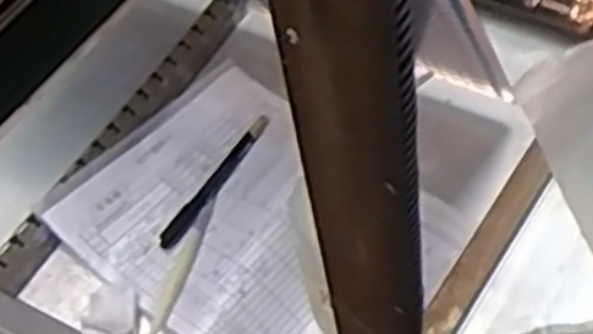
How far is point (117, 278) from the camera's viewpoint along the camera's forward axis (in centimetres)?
69.8

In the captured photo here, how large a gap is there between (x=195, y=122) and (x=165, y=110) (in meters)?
0.027

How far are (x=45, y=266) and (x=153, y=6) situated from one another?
10.11 inches

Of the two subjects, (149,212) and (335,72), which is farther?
(149,212)

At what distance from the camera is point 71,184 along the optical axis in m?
0.739

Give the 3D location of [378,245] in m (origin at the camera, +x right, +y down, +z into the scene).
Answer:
(0.019, 0.018, 0.219)

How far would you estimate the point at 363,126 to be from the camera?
186 mm

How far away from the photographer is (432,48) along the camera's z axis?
802 mm

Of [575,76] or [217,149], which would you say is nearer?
[575,76]

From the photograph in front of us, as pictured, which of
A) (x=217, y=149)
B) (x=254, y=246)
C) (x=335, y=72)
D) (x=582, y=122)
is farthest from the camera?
(x=217, y=149)

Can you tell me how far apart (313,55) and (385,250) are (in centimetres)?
6.6

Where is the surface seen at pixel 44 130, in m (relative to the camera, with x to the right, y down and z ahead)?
(-0.207, -0.030, 0.794)

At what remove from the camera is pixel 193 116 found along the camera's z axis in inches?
30.52

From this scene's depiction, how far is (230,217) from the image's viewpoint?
2.332ft

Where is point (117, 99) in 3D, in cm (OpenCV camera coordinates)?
(-14.6, -5.5, 78.7)

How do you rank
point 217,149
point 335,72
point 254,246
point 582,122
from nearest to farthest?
point 335,72 → point 582,122 → point 254,246 → point 217,149

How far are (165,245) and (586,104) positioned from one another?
0.484 metres

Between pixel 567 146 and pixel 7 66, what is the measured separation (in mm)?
912

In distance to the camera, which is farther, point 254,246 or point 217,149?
point 217,149

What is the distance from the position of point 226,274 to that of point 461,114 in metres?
0.241

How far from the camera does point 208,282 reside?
2.205 feet

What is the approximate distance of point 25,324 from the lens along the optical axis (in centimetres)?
67.0

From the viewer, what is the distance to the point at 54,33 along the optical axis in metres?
1.096
